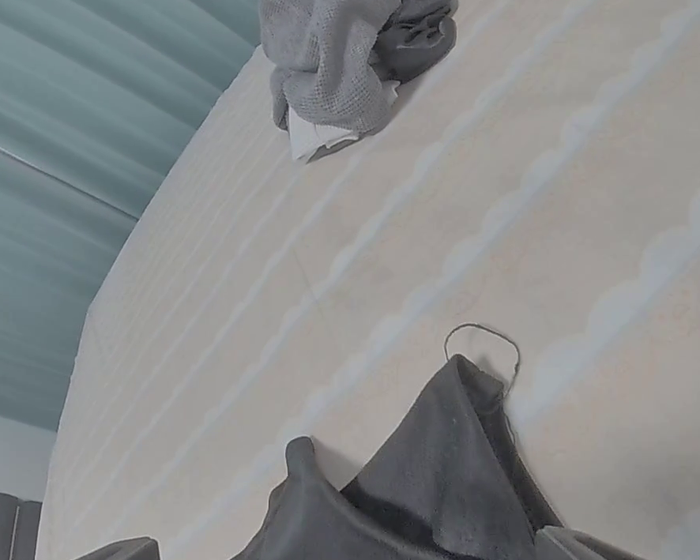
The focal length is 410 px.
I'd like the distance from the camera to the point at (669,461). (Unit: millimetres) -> It's about 100 millimetres away.
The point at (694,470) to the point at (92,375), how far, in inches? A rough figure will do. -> I get 40 inches.
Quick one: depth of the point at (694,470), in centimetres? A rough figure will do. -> Somewhere near 9 centimetres.
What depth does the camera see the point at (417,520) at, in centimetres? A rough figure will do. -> The camera is 15 centimetres from the point at (417,520).
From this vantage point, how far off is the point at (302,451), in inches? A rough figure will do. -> Maybe 8 inches.
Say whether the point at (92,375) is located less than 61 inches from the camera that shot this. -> Yes.
